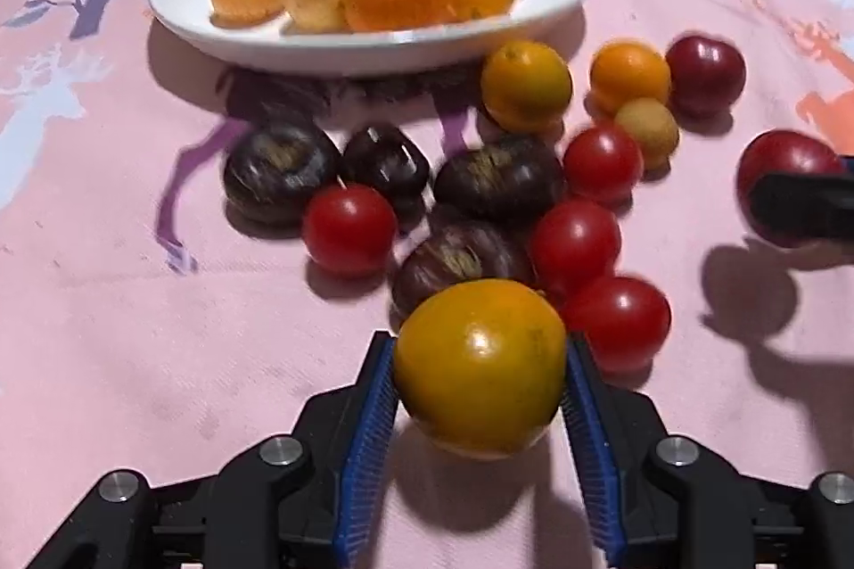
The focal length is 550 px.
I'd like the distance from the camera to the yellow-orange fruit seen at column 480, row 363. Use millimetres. Roughly 100 mm
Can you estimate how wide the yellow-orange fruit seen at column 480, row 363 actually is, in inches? Roughly 1.4 in
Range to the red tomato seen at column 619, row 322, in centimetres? Roughly 14.2 cm
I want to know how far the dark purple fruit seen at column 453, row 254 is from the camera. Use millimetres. Roughly 159 mm
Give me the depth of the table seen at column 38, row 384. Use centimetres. Roughly 12.7 cm
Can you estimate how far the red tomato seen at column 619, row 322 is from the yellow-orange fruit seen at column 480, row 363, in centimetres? Roughly 5.6 cm
